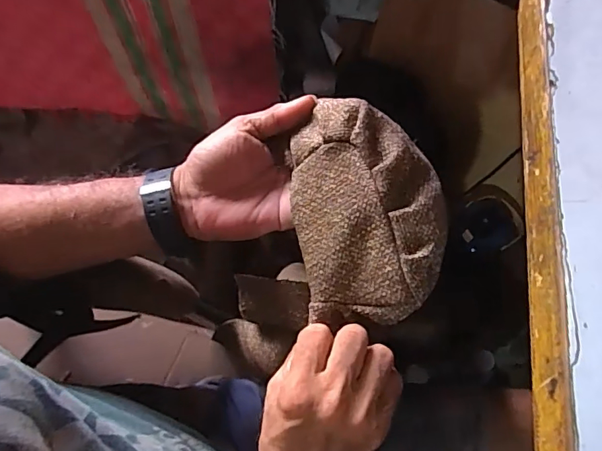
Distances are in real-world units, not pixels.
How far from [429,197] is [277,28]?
65.7 centimetres

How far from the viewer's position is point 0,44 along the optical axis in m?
1.027

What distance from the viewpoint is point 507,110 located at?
910 millimetres

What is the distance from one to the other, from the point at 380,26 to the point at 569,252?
0.806 meters

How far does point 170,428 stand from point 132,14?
0.738 metres

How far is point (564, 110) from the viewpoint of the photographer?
0.361 meters

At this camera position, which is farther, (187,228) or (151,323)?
(151,323)

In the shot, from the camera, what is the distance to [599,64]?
37.4cm

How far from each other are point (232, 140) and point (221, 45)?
0.633 meters

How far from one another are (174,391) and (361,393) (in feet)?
0.848

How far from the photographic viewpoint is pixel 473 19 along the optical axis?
0.875 meters

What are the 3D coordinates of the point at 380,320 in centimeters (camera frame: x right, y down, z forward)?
(6.0, 7.0, 35.7)

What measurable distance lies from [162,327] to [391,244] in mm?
390

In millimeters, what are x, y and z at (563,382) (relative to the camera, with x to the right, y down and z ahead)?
(168, 100, 294)

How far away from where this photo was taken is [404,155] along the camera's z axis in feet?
1.140

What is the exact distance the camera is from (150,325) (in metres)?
0.633

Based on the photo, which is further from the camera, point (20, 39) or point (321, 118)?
point (20, 39)

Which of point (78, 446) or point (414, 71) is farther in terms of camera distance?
point (414, 71)

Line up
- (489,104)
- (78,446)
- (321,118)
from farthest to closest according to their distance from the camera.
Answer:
(489,104) → (321,118) → (78,446)

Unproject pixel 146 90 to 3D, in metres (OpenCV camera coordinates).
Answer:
(-0.317, -0.287, 1.082)

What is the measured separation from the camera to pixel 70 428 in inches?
11.42

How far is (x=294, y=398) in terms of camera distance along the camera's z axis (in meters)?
0.322

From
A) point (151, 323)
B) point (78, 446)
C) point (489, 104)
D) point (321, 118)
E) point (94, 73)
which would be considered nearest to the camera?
point (78, 446)
